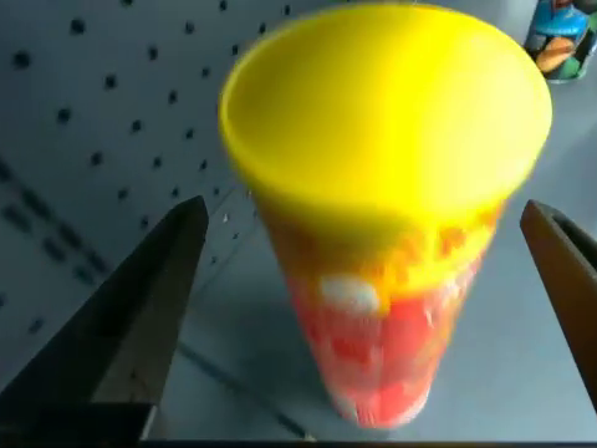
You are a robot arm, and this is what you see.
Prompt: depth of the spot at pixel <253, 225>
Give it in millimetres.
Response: 335

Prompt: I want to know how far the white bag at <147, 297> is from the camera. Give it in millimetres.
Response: not in the image

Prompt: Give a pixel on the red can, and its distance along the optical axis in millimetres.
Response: <382, 125>, 79 millimeters

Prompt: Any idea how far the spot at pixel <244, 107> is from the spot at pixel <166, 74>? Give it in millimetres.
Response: 155

